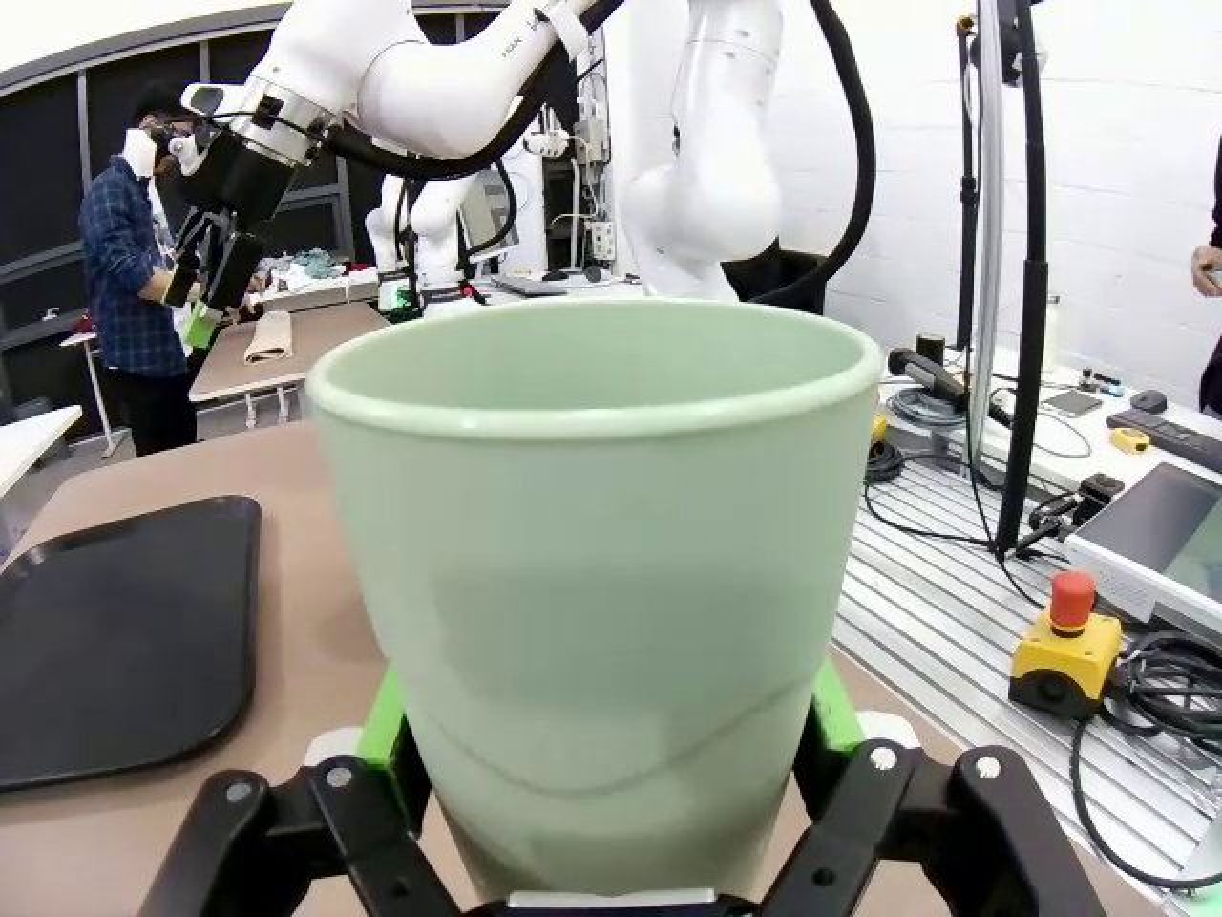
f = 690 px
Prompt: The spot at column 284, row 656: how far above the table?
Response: 0.0 centimetres

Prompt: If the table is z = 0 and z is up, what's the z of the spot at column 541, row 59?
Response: 36.4 centimetres

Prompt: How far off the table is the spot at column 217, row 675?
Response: 0.0 centimetres

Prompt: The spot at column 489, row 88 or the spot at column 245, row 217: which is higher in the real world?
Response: The spot at column 489, row 88

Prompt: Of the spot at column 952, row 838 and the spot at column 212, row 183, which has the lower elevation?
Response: The spot at column 952, row 838

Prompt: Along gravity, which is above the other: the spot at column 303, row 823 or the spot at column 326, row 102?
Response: The spot at column 326, row 102

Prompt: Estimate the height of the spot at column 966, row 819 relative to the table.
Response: 14.8 centimetres

